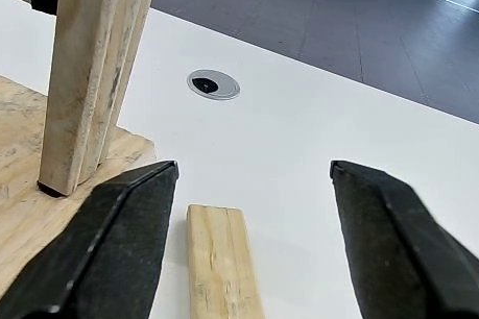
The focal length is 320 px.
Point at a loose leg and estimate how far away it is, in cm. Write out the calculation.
Pixel: (224, 289)
Endpoints: (190, 294), (258, 291)
Size in pixels = sqrt((258 - 190)^2 + (294 - 291)^2) = 68 px
Real size: about 3.5 cm
Distance from the camera = focal length * real size / size in pixels = 320 * 3.5 / 68 = 16.5 cm
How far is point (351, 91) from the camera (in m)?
0.423
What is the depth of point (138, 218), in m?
0.074
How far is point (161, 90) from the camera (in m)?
0.318
